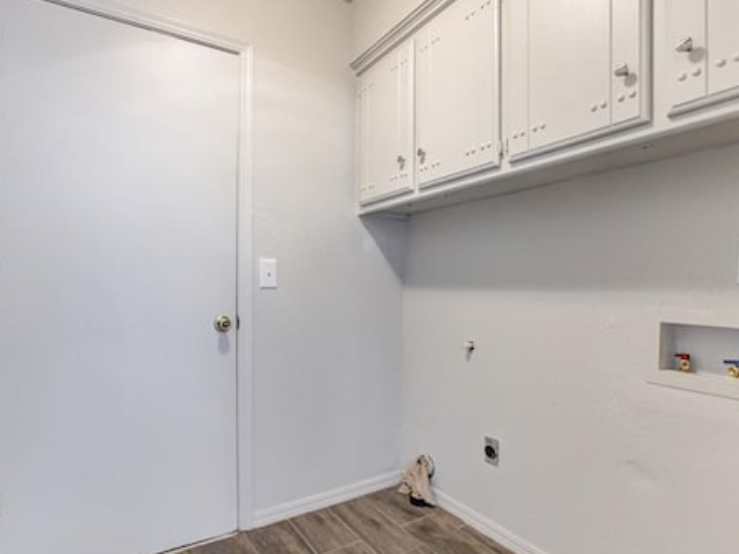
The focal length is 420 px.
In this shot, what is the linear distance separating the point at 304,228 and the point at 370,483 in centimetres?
137

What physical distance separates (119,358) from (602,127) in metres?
1.78

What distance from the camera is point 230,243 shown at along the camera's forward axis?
1.81 meters

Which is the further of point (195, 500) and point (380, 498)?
point (380, 498)

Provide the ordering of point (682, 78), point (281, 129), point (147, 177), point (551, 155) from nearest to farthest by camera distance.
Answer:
point (682, 78), point (551, 155), point (147, 177), point (281, 129)

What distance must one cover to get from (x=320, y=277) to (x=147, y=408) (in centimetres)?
94

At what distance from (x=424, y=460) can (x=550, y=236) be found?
127 cm

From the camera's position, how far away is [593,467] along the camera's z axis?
60.0 inches

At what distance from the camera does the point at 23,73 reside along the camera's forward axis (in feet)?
4.53

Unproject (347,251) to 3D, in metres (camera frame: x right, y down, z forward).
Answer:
(-0.12, -0.13, 2.15)

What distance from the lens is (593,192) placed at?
1.55m

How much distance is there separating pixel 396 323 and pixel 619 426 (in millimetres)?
1124

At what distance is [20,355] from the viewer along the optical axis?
1.37 meters

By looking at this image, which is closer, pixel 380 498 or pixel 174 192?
pixel 174 192

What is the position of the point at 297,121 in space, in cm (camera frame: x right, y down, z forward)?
(-35, -75, 200)

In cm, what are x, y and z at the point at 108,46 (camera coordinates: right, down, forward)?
(-100, -88, 153)

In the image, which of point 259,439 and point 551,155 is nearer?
point 551,155

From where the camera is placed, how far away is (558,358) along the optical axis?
163 centimetres

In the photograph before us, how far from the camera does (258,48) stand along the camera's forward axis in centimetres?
189

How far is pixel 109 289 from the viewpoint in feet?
5.03

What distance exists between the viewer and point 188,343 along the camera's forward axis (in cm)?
170

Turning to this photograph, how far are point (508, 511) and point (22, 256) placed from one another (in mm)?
2114

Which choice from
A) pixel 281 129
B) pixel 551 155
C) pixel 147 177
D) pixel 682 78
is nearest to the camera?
pixel 682 78
